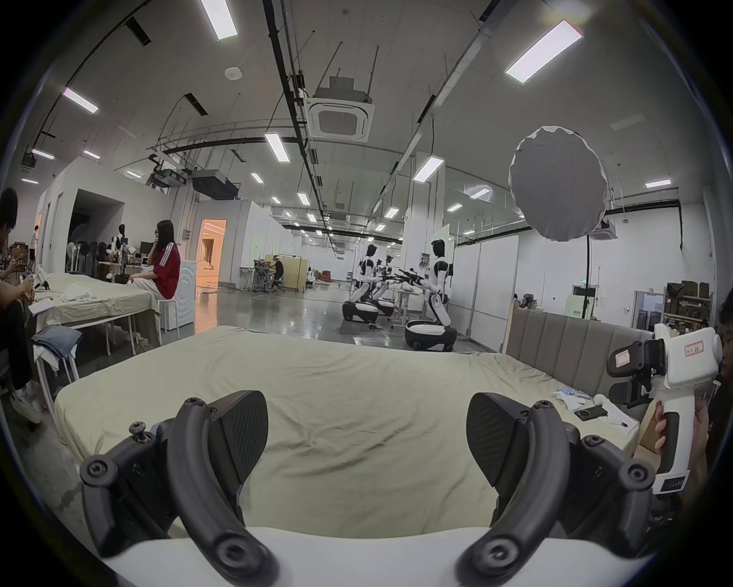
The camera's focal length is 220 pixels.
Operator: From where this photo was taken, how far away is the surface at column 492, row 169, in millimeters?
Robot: 5749 mm
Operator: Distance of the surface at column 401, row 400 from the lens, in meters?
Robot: 0.666 m
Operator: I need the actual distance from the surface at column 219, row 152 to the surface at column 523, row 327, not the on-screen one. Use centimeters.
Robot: 937.8 cm
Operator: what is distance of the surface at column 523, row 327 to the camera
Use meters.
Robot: 1.178 m
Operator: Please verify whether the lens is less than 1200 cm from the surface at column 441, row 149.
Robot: yep
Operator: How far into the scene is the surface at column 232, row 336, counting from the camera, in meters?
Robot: 1.025 m
